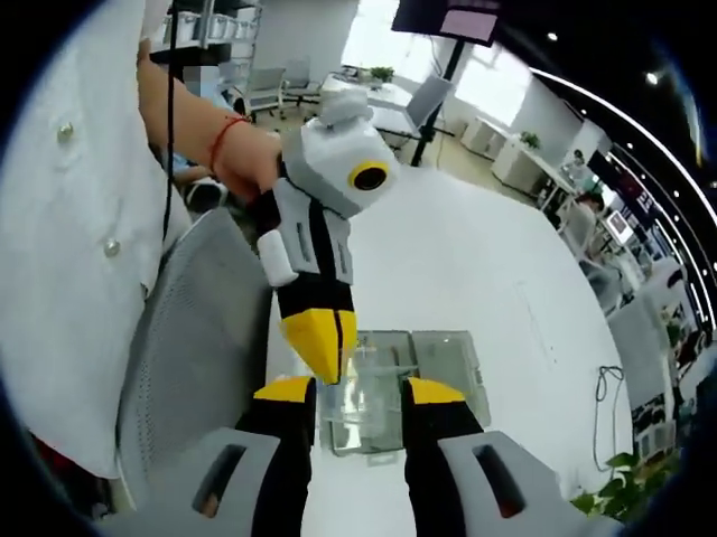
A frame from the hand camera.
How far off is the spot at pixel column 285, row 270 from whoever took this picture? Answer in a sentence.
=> That's 12.8 cm.
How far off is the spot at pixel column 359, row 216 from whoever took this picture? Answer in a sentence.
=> That's 52.5 cm.
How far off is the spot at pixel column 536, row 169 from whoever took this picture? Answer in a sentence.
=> That's 284.2 cm.
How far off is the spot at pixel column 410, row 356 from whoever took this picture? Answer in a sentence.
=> That's 30.7 cm.
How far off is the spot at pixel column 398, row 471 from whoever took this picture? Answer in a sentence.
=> That's 23.1 cm.
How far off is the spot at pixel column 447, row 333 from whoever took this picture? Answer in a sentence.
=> That's 34.8 cm.
